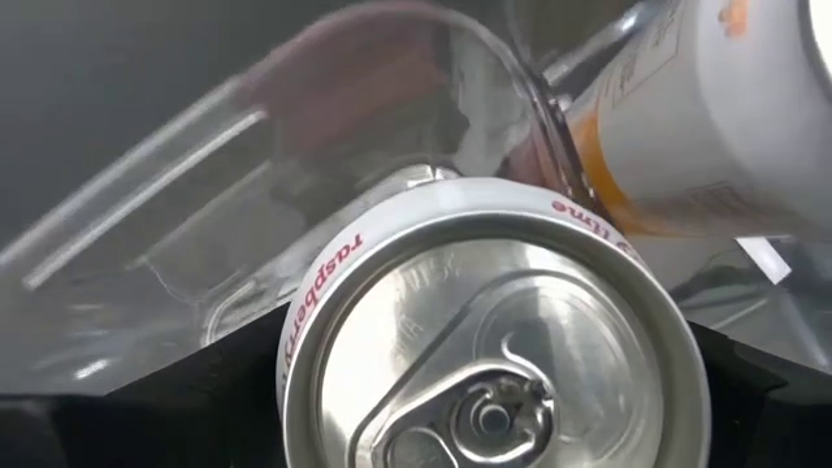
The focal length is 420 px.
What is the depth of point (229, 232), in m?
0.190
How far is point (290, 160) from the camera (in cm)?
18.6
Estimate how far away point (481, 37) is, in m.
0.178
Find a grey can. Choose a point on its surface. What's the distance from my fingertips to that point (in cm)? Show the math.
Where the fingertips would meet: pixel (458, 311), depth ~ 11.0 cm
Grey can: pixel (489, 345), depth ~ 6.4 cm
Forward = object depth - fingertip depth = 6.4 - 11.0 = -4.6 cm
Right of the fingertips ~ 0.1 cm
Down from the fingertips ~ -0.3 cm
Total distance = sqrt(forward**2 + right**2 + down**2) = sqrt((-4.6)**2 + 0.1**2 + (-0.3)**2) = 4.6 cm
